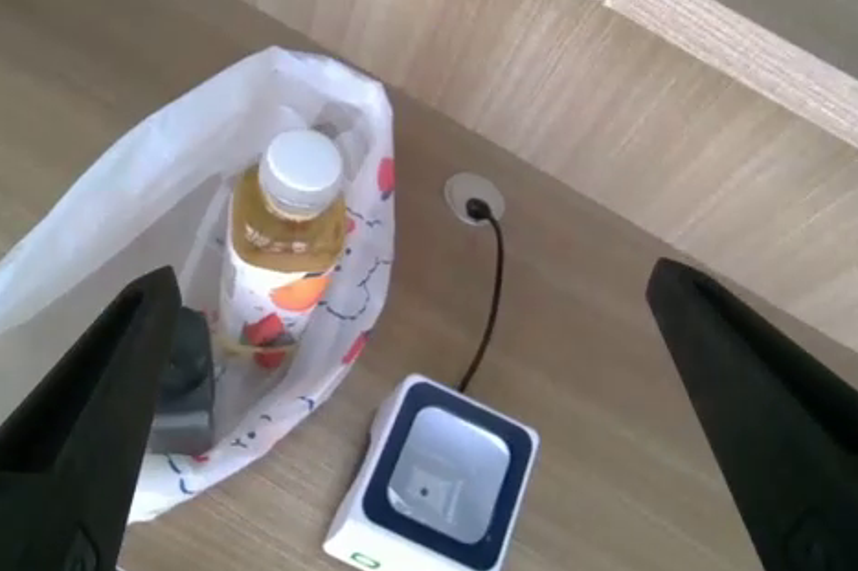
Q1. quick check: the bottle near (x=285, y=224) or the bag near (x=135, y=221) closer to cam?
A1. bottle

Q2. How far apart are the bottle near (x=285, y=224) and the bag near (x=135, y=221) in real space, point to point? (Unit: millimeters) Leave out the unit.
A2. 125

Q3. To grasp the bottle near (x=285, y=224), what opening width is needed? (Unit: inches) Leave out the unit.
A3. 2.4

